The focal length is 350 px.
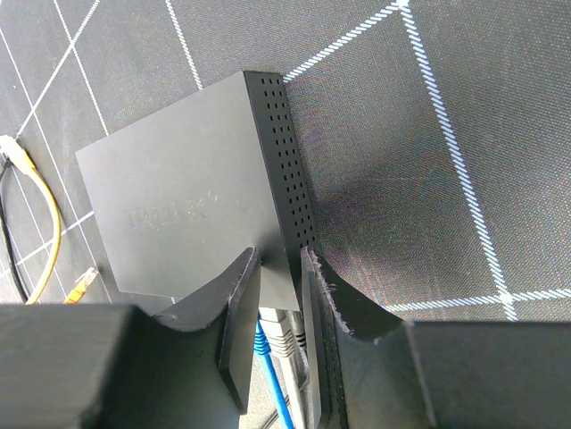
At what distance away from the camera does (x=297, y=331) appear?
17.3cm

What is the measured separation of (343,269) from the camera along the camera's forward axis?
0.16m

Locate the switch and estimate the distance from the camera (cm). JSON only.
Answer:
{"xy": [178, 206], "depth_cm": 17.8}

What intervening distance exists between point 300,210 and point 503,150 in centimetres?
7.9

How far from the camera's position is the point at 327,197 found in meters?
0.15

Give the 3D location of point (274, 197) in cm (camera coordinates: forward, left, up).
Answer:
(14.1, 0.5, 0.7)

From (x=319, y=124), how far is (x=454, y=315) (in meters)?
0.09

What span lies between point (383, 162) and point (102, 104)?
20.4 cm

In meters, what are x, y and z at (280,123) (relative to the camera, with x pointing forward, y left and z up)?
(0.147, 0.003, 0.038)

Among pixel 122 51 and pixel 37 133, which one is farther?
pixel 37 133

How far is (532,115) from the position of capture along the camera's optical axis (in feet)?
0.34

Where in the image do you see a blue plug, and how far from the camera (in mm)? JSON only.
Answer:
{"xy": [261, 345], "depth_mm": 179}

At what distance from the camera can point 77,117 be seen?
26.5 centimetres

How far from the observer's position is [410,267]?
13.9 cm

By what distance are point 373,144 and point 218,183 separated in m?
0.07

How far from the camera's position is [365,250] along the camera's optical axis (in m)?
0.15

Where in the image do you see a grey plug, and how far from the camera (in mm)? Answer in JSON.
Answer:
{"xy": [290, 338], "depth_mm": 174}

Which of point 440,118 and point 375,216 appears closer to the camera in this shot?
point 440,118

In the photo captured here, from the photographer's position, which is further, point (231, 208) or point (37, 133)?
point (37, 133)

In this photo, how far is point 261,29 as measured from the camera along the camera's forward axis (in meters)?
0.15
